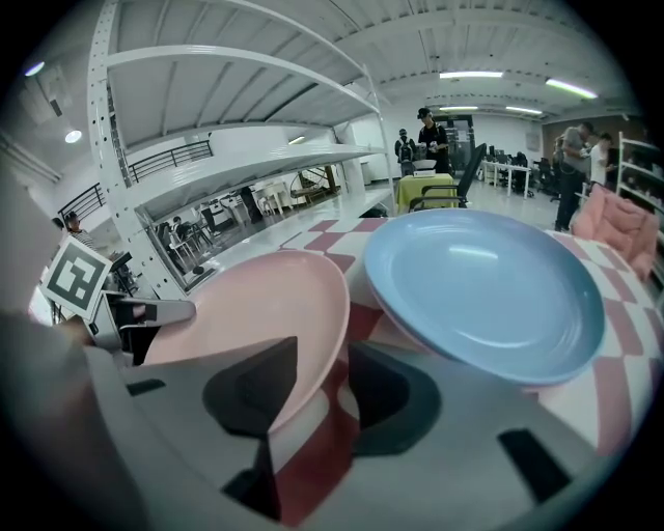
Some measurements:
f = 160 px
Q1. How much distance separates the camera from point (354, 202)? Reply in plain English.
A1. 122.4 cm.

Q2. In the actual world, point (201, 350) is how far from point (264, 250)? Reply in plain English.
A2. Around 58.6 cm.

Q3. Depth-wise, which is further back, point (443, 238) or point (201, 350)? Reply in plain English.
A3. Point (443, 238) is further.

